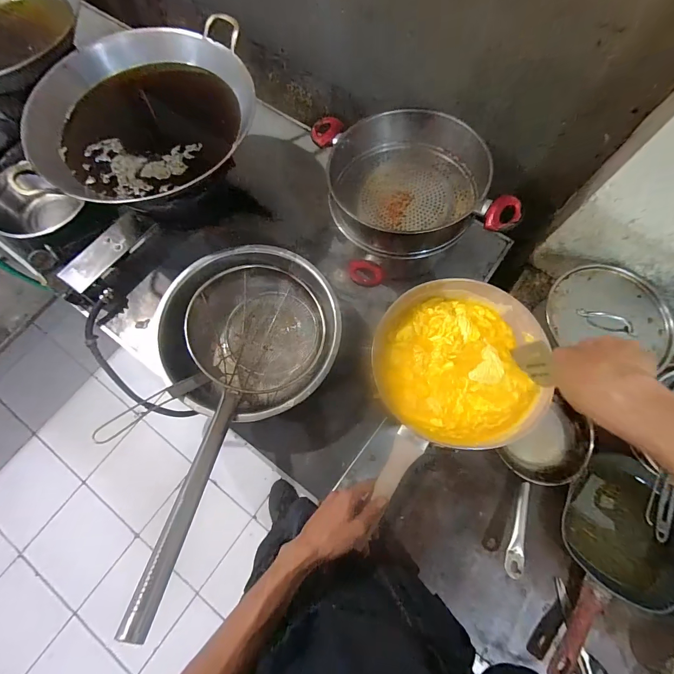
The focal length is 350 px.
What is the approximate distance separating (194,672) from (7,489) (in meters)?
1.489

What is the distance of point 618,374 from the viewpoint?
0.306 metres

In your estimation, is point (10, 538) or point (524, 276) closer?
point (524, 276)

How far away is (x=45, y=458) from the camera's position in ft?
4.348

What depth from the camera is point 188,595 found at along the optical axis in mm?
1194

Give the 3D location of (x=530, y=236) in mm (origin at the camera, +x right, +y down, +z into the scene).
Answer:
(481, -249, 872)

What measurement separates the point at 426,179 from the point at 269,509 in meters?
1.206

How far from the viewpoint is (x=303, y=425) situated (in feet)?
2.582

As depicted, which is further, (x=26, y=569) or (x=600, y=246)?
(x=26, y=569)

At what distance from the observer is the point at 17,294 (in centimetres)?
136.2

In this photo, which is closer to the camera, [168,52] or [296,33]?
[168,52]

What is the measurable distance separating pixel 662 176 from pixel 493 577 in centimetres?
77.3

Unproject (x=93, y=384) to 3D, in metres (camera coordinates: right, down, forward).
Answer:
(-1.008, 0.196, 1.413)

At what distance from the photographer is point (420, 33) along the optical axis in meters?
0.769

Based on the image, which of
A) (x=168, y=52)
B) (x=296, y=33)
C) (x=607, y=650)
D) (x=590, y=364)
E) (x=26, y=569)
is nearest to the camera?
(x=590, y=364)

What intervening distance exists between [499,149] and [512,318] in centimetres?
44.0

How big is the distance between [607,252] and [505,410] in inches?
16.52

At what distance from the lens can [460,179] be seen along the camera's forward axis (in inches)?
31.75

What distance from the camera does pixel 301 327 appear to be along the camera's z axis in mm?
814

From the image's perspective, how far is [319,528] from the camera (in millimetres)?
457

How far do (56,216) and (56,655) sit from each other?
1.414 meters

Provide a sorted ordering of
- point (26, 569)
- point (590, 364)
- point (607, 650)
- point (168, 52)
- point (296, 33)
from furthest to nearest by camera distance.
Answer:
point (26, 569)
point (296, 33)
point (168, 52)
point (607, 650)
point (590, 364)

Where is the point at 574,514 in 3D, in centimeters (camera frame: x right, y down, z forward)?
(54.3, 40.7, 81.3)
